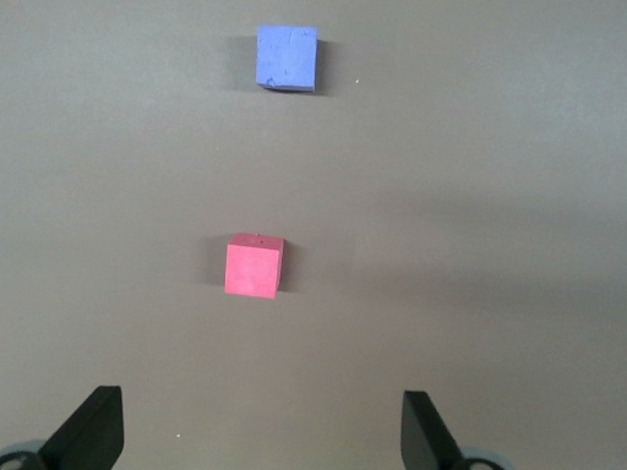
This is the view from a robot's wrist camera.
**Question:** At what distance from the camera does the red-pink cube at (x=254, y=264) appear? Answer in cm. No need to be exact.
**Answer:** About 54 centimetres.

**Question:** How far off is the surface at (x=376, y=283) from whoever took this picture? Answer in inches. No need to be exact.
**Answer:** 24 inches.

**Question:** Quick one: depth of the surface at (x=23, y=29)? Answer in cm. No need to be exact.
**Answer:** 54 centimetres, roughly.

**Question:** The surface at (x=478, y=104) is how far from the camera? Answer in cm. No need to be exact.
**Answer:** I'd estimate 56 centimetres.

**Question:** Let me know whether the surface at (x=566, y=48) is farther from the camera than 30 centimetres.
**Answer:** Yes.

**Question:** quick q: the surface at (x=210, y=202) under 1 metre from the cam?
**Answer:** Yes.

